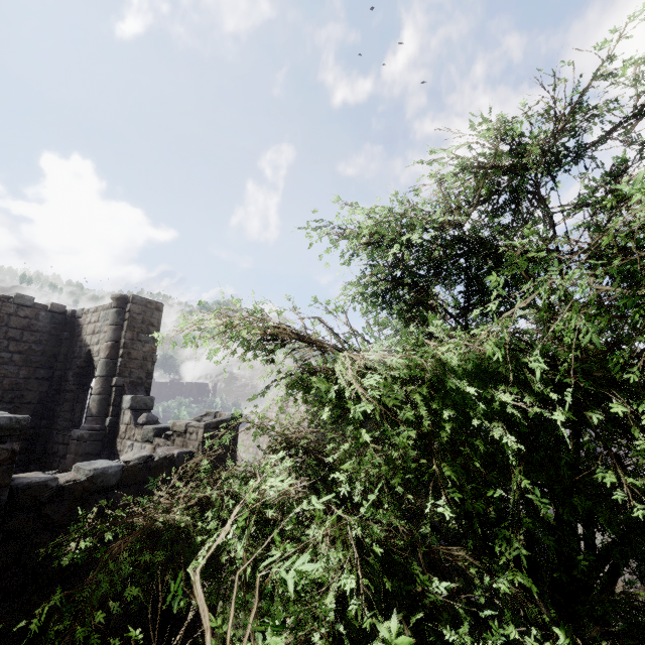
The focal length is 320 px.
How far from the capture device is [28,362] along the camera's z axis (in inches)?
514

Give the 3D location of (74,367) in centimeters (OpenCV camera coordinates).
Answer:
(-1026, 185, 1332)

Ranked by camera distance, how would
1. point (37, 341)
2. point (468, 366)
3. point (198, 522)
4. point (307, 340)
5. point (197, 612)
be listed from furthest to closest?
point (37, 341), point (197, 612), point (198, 522), point (307, 340), point (468, 366)

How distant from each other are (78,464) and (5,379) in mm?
8997

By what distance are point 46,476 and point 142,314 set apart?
7048 mm

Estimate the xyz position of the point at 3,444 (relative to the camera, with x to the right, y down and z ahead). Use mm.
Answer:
(-5123, 1967, 5180)

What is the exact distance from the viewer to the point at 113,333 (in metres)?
11.6

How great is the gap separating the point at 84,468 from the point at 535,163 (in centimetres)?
927

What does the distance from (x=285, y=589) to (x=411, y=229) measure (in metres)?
3.84

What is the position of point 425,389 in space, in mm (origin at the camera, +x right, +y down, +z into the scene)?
(818, 531, 2555)

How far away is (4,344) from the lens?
492 inches

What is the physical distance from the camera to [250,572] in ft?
12.0

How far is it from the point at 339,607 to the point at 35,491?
5785 mm

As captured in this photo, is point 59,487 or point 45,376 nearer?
point 59,487

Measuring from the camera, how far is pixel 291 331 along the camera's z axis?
3.14 meters

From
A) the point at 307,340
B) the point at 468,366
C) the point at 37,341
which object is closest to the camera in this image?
the point at 468,366

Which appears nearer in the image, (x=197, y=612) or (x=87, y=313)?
(x=197, y=612)

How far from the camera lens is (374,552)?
12.5 ft

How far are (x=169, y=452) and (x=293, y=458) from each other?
16.0 ft

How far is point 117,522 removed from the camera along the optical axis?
12.1ft

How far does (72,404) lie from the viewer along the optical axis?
13.1 m

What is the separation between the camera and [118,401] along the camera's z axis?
11.1m
